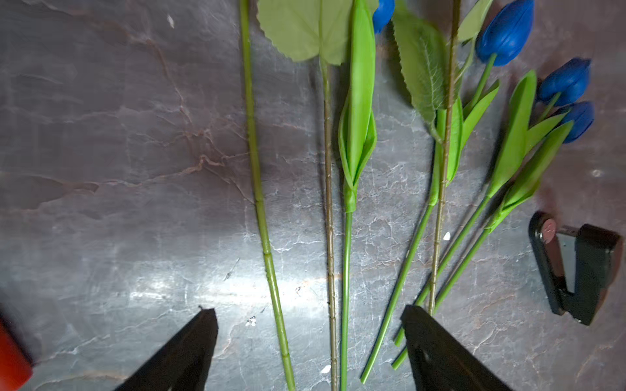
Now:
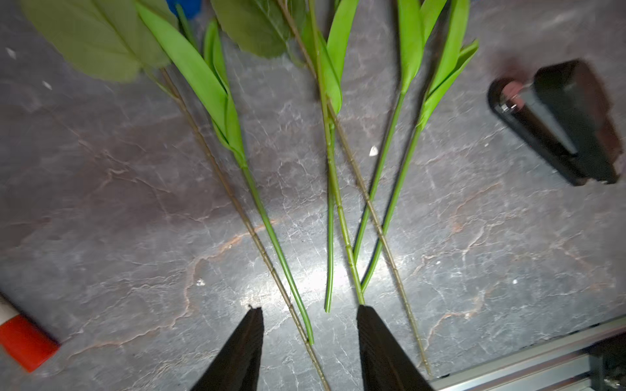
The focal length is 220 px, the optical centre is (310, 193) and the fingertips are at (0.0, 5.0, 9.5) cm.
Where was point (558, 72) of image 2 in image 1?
[603, 235]
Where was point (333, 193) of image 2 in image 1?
[408, 264]
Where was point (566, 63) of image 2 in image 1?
[611, 232]
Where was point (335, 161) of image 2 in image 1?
[421, 234]
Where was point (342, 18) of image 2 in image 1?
[477, 111]
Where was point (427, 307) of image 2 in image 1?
out of view
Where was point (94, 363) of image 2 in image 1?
out of view
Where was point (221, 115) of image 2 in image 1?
[358, 152]
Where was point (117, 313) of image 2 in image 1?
[137, 337]
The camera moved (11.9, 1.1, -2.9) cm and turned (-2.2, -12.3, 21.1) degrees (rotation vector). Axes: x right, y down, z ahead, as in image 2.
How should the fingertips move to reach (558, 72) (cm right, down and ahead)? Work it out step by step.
Same point in image 1: (603, 235)
Lens distortion: small
Corrected for the turn = (603, 235) rotated by (2.2, 12.3, -21.1) degrees = (783, 76)
Parallax in x = 783 − 558 = 225 px
Pixels from centre = 783 − 310 = 473 px
Depth = (focal length × move right − pixels from centre × move ahead) ÷ parallax = (220 × 11.9 − 473 × (-2.9)) ÷ 225 = (2618 − (-1371.7)) ÷ 225 = 3989.7 ÷ 225 = 17.7 cm
Right of the camera ≈ 20.0 cm
Down from the camera ≈ -9.2 cm
Offset = (right, down, depth) − fingertips = (20.0, -9.2, 17.7) − (0.0, 5.0, 9.5) = (20.0, -14.2, 8.2) cm
Would the fingertips close on that exact spot? no
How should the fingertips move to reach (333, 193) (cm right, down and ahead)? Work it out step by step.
Same point in image 1: (408, 264)
Lens distortion: small
Corrected for the turn = (408, 264) rotated by (2.2, 12.3, -21.1) degrees = (491, 210)
Parallax in x = 491 − 333 = 158 px
Pixels from centre = 491 − 310 = 181 px
Depth = (focal length × move right − pixels from centre × move ahead) ÷ parallax = (220 × 11.9 − 181 × (-2.9)) ÷ 158 = (2618 − (-524.9)) ÷ 158 = 3142.9 ÷ 158 = 19.9 cm
Right of the camera = (x − centre x) × depth ÷ focal length = (333 − 310) × 19.9 ÷ 220 = 2.1 cm
Down from the camera = (y − centre y) × depth ÷ focal length = (193 − 193) × 19.9 ÷ 220 = 0.0 cm
Offset = (right, down, depth) − fingertips = (2.1, 0.0, 19.9) − (0.0, 5.0, 9.5) = (2.1, -5.0, 10.4) cm
Would the fingertips close on that exact spot? no
